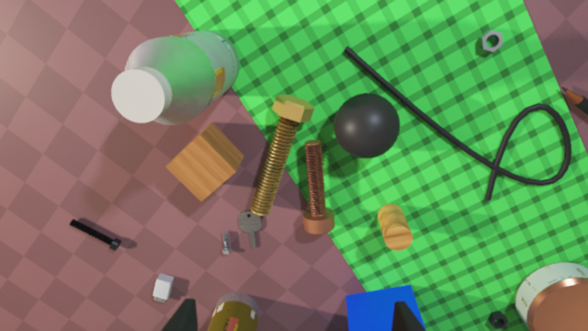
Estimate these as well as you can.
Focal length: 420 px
Can you estimate how far the ball at (367, 125) is from the block at (206, 162), in inches?
Answer:
5.6 in
Compared with the ball at (367, 125), is the bottle at (175, 77) farther from the camera?
Answer:
no
Please compare the key at (250, 224) and the block at (206, 162) and say which is nearer to the camera.
Answer:
the block
Looking at this photo, what's the depth of the bolt at (318, 211), in inches?
Answer:
16.0 in
the depth at the cylinder at (394, 227), in inches?
Answer:
14.9 in
Judging from the image, how far is the cylinder at (394, 227) from the bottle at (175, 77), in inches?
Answer:
9.1 in
What is the range offset of the spot at (470, 304) behind the spot at (376, 86), in inches?
Answer:
2.9 in
I'd like the distance from the camera to the spot at (407, 4). Measure in inches.
Answer:
14.1 in
